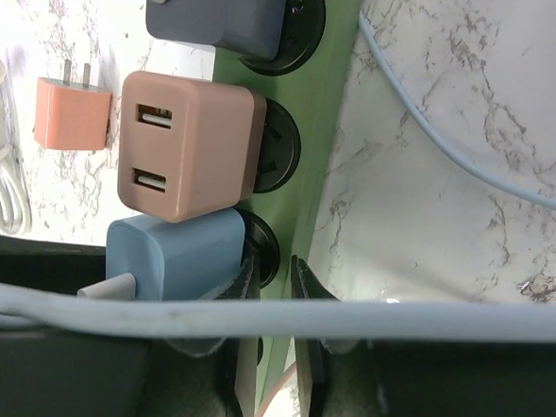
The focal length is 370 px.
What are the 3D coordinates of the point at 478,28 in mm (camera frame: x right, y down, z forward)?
(68, -61, 124)

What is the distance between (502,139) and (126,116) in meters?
0.120

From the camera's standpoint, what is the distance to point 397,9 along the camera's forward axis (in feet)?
0.456

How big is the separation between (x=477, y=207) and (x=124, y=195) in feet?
0.389

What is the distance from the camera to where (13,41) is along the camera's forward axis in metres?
0.358

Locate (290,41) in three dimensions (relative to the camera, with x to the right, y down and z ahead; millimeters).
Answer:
(4, -57, 127)

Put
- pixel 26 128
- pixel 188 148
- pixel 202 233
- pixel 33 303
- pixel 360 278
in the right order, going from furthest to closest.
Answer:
pixel 26 128 > pixel 360 278 > pixel 202 233 > pixel 188 148 > pixel 33 303

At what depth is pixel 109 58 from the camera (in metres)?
0.261

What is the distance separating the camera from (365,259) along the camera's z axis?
0.521 feet

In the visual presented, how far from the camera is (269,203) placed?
145 millimetres

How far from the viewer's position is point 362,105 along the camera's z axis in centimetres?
15.2

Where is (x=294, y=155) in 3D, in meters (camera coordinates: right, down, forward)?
(0.006, -0.019, 0.135)

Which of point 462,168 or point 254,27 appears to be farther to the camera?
point 462,168

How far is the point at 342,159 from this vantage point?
0.526 ft

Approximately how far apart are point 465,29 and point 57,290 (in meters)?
0.163

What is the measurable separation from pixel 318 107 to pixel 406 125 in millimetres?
37

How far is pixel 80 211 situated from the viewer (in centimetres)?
31.5

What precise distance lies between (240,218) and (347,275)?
0.189 feet

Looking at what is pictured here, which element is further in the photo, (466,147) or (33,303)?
(466,147)

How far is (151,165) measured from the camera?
0.342 feet

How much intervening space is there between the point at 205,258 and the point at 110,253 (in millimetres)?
31

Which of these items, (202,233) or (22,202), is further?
(22,202)

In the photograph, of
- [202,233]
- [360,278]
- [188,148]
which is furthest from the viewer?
[360,278]
